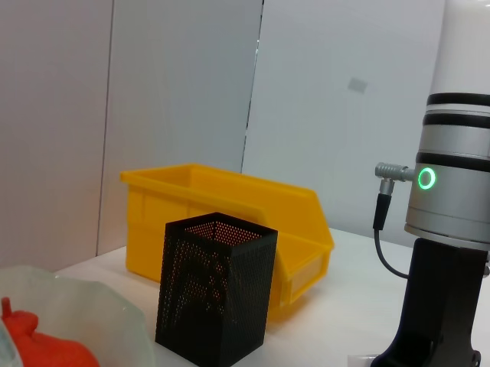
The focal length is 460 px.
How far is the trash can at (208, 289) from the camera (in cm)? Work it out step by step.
Physical size ≈ 9.6 cm
Edge pixels: (160, 284), (269, 296)
Size in the image = √((269 - 160)² + (296 - 284)²) = 110 px
Distance from the camera = focal length × physical size / size in the image = 460 × 9.6 / 110 = 40.1 cm
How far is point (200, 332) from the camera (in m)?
0.380
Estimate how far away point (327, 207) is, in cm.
87.0
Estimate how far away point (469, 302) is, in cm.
28.6
